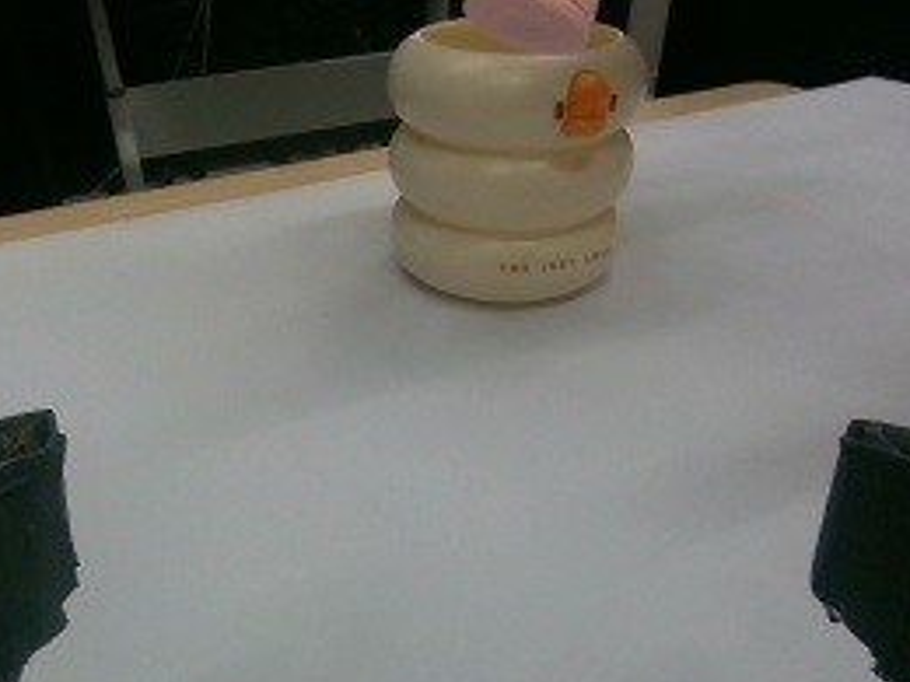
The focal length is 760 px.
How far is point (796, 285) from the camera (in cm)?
33.3
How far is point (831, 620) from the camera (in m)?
0.190
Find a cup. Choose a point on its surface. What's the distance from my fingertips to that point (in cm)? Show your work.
Where the fingertips would meet: at (435, 467), depth ≈ 11.4 cm
Cup: at (512, 148), depth ≈ 28.3 cm
Ahead = object depth - fingertip depth = 28.3 - 11.4 = 16.9 cm
Right of the fingertips ≈ 4.3 cm
Down from the fingertips ≈ -10.8 cm
Straight-line distance = √(ahead² + right² + down²) = √(16.9² + 4.3² + (-10.8)²) = 20.5 cm
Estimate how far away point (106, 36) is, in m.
1.489
